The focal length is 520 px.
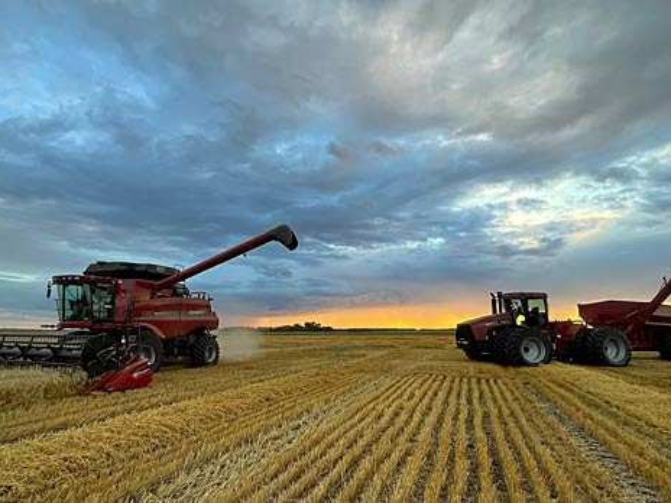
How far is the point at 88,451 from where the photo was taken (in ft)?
17.1

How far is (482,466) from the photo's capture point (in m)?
5.16

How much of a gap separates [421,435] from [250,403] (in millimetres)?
3259

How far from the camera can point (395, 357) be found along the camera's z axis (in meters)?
21.5

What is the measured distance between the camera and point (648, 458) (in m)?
5.60

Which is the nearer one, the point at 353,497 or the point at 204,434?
the point at 353,497

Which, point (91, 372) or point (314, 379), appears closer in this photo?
point (91, 372)

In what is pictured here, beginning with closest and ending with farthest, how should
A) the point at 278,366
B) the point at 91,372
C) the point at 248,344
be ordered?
the point at 91,372, the point at 278,366, the point at 248,344

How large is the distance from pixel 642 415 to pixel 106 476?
288 inches

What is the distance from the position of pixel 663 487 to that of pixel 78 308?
12.9m

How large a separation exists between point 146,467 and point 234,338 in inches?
843

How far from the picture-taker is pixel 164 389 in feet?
33.6

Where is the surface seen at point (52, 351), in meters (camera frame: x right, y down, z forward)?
(-5.87, 2.09, 10.56)

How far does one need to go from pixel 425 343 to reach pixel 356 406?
3020 centimetres

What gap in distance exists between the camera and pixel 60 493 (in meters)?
4.10

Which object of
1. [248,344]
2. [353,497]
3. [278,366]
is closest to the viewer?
[353,497]

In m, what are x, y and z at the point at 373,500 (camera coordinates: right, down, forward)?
(0.29, 1.96, 4.13)

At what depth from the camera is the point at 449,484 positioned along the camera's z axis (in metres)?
4.60

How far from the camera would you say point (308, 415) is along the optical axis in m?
7.69

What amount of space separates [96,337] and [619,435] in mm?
9613

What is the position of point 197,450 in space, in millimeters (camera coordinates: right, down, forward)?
(-1496, 2150, 5579)

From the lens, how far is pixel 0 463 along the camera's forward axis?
4565mm

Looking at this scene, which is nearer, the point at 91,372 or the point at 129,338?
the point at 91,372
